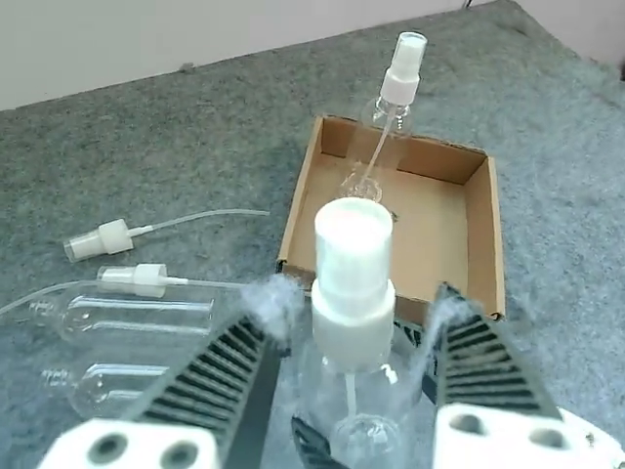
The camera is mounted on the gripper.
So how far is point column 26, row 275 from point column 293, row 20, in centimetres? ~35.5 centimetres.
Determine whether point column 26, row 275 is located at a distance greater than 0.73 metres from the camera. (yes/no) No.
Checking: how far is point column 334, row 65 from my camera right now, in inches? ~19.1 inches.
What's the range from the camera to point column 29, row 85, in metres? ~0.386 metres.
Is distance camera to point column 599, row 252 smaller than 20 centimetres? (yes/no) No.
